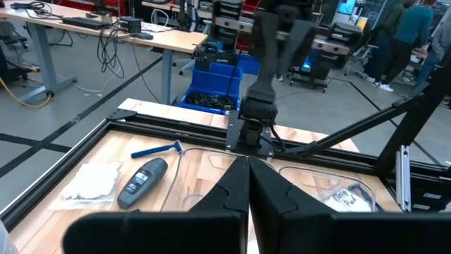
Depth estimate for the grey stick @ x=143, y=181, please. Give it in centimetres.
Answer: roughly 42.0 cm
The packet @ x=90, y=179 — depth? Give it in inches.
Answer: roughly 16.2 in
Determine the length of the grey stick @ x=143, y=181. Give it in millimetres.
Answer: roughly 116 mm
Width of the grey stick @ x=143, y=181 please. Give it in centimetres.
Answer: roughly 4.2 cm
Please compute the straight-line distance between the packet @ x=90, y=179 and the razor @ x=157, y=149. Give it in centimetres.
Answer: roughly 15.7 cm
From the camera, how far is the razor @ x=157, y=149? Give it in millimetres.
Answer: roughly 536 mm
